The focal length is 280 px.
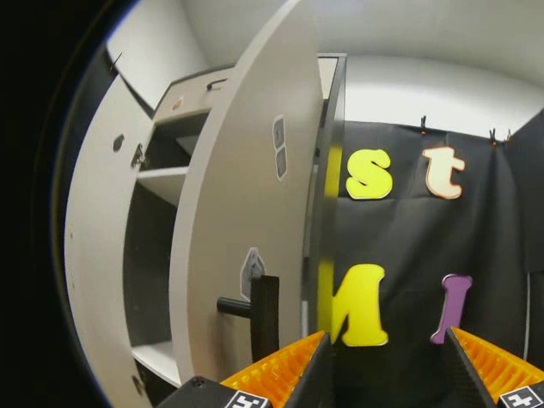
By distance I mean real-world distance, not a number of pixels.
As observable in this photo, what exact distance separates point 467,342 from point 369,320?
0.764 meters

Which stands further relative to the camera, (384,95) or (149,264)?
(384,95)

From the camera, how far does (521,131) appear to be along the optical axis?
88.1cm

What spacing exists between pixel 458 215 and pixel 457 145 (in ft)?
1.445

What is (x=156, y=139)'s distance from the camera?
0.705 m

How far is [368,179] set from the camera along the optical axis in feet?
3.186

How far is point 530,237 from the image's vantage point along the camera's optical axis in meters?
0.728

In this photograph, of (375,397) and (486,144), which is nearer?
(375,397)

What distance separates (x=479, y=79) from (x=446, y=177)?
1148mm

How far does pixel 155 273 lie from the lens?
73.1cm

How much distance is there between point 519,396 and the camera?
3.6 cm

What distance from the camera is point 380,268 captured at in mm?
805

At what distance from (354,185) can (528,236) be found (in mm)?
800

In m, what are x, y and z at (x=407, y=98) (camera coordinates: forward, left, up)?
(1.232, -0.664, 0.670)

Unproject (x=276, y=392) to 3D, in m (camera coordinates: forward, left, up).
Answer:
(0.086, 0.007, -0.083)

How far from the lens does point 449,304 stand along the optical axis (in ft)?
2.405

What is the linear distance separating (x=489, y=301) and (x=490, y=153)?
32.98 inches

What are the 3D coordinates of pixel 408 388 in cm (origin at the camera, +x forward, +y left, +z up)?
(66.2, -40.8, -74.7)

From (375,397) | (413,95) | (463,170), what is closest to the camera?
(375,397)

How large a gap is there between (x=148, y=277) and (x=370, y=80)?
1.494 metres

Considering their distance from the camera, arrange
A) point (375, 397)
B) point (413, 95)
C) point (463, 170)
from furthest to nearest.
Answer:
point (413, 95), point (463, 170), point (375, 397)

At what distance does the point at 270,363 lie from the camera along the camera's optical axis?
10.9cm

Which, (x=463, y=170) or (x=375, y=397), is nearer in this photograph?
(x=375, y=397)
